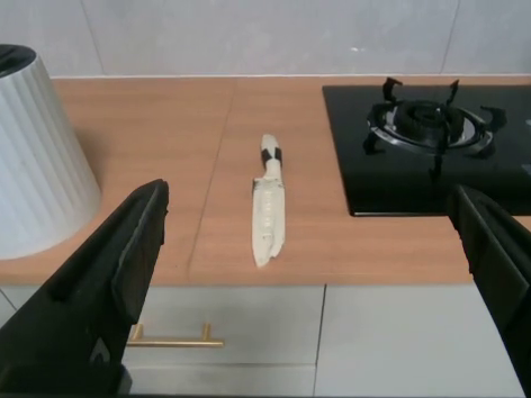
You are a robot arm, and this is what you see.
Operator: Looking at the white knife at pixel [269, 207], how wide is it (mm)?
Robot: 39
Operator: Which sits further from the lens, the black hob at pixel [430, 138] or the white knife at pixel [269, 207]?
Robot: black hob
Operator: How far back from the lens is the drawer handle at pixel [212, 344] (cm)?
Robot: 51.6
